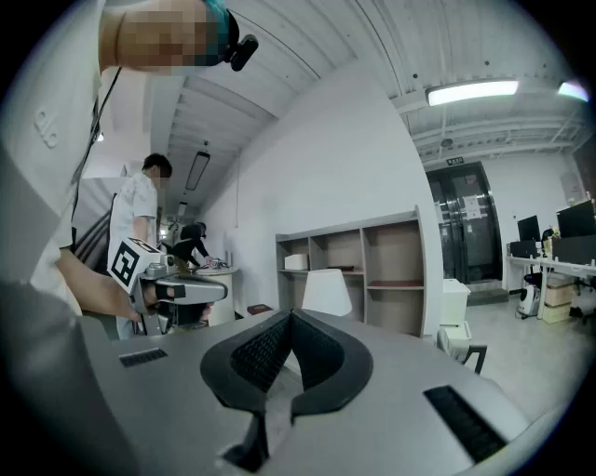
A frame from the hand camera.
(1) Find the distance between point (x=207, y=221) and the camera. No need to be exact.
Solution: 318 centimeters or so.
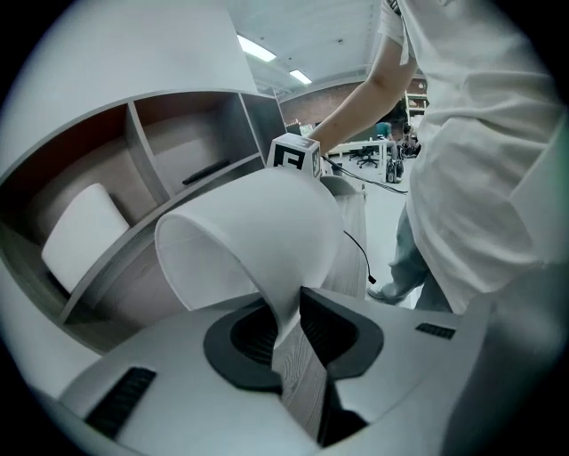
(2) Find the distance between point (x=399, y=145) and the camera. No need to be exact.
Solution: 249 centimeters or so.
